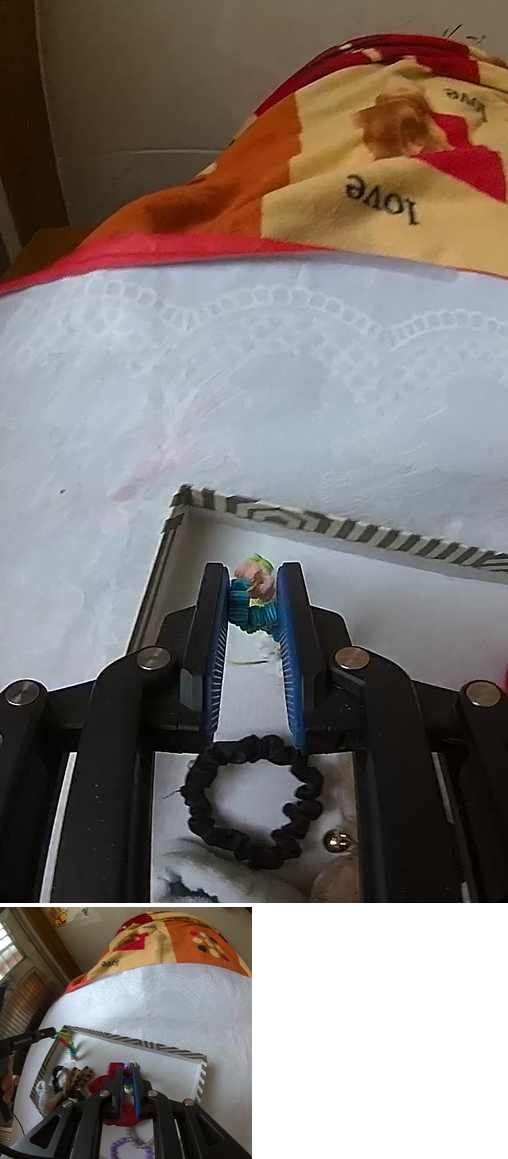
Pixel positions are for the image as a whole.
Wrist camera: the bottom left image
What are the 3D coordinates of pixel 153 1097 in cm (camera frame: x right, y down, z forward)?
(1.9, 4.3, 6.9)

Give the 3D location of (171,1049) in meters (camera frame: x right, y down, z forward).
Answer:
(0.069, 0.024, 0.170)

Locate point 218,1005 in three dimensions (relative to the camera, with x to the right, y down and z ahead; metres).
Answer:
(0.187, -0.058, 0.183)

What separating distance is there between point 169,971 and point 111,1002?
151mm

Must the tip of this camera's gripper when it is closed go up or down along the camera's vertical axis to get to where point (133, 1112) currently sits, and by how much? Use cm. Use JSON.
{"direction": "down", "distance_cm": 7.1}

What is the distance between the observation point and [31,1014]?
443 mm

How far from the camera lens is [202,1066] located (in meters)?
0.147

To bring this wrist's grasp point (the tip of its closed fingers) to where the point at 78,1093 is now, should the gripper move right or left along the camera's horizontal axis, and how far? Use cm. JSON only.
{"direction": "left", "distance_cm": 8.9}

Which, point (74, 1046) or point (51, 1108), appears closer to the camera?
point (51, 1108)

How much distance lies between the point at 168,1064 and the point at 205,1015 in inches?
4.76

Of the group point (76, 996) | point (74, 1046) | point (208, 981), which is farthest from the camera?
point (76, 996)

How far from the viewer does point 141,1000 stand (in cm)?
24.1

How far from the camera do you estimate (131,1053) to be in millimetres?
221

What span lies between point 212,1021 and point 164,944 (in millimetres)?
240

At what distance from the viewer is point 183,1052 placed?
0.163 meters

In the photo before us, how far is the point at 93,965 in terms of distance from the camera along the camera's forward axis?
61.5cm

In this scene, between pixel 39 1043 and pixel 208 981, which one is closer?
pixel 208 981

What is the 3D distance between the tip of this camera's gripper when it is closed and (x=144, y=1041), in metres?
0.074

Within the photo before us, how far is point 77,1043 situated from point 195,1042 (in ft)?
0.878

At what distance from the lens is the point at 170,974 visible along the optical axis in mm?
223

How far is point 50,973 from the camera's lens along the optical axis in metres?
0.507

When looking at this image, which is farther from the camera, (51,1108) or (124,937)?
(124,937)

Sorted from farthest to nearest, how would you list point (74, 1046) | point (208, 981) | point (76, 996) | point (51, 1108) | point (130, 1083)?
point (76, 996) > point (74, 1046) > point (208, 981) > point (51, 1108) > point (130, 1083)

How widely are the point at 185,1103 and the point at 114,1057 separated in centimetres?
17.9

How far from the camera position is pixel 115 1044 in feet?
0.802

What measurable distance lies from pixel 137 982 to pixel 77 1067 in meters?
0.234

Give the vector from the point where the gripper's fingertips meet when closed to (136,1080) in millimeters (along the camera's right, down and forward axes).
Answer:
(8, -4, -33)
